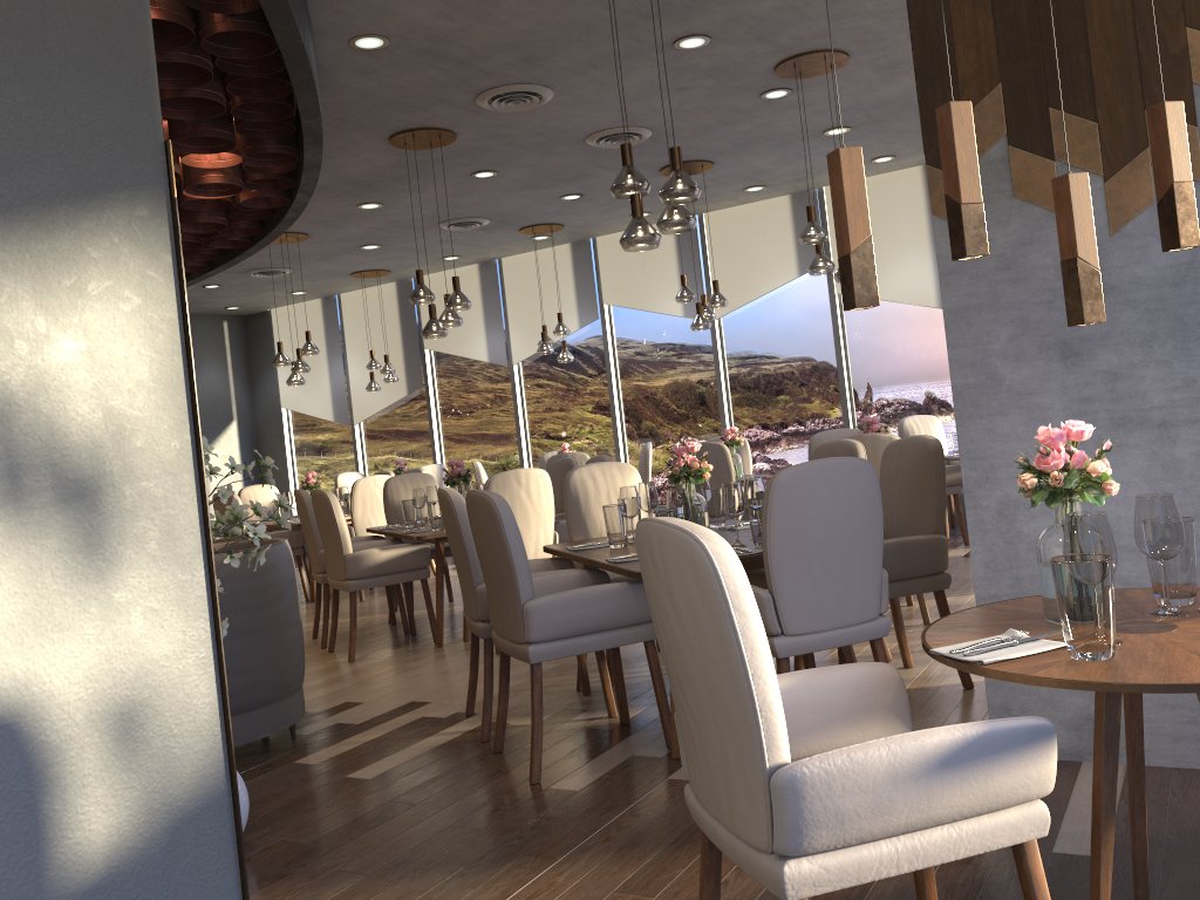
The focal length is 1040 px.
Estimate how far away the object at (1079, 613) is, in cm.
185.6
